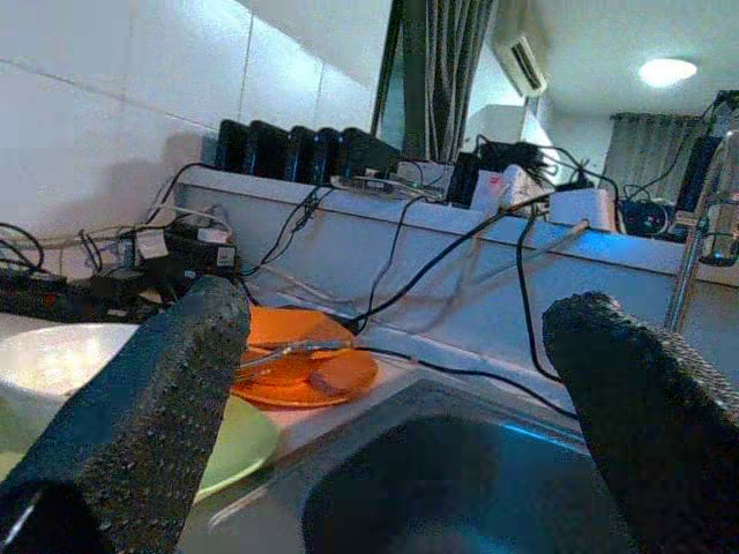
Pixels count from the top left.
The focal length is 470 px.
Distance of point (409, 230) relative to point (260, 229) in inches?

I get 12.0 in.

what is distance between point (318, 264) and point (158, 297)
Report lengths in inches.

The distance is about 10.0 in.

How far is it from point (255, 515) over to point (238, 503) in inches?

I'd say 0.6 in.

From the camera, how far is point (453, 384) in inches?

Maybe 24.3 in.

